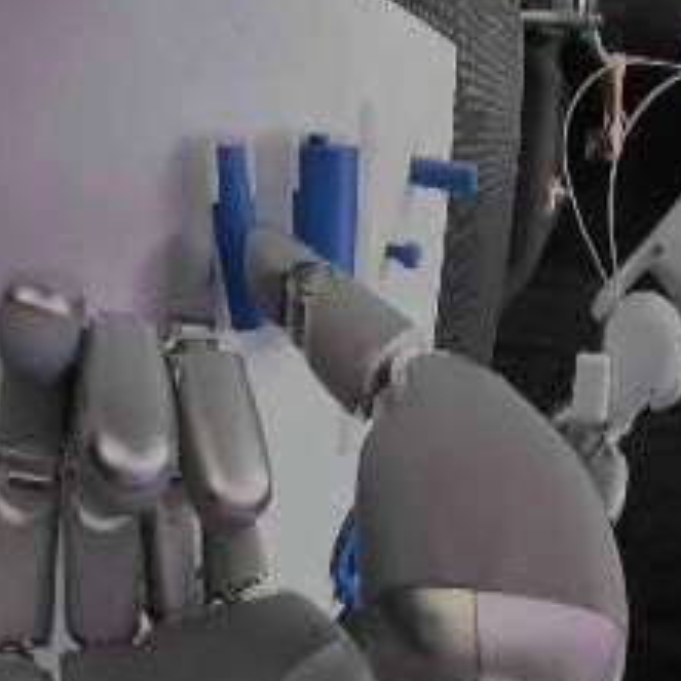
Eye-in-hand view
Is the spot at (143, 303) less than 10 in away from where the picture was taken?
yes

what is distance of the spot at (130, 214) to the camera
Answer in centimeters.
approx. 11.0 cm

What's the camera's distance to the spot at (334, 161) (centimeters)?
approx. 14.9 cm

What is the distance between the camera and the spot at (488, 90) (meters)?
approx. 0.414 m

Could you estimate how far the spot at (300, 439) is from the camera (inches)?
approx. 8.6 in

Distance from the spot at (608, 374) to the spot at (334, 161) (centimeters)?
approx. 33.4 cm

